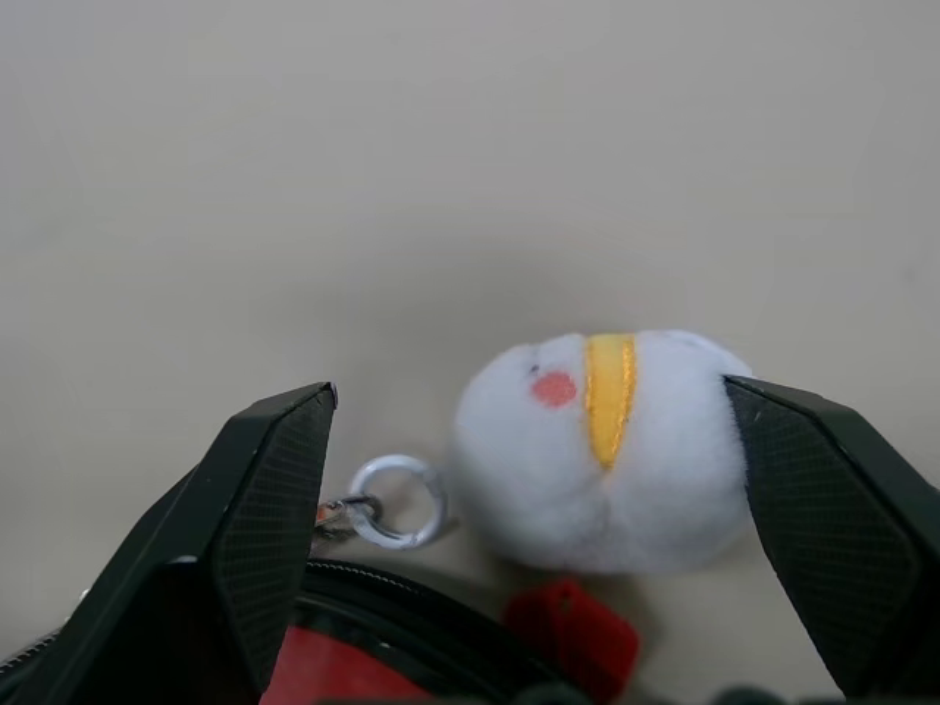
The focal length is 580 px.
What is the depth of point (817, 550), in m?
0.075
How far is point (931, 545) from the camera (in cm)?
5.7
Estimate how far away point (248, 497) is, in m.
0.066
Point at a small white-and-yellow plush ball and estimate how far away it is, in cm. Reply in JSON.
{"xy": [604, 450], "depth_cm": 9.4}
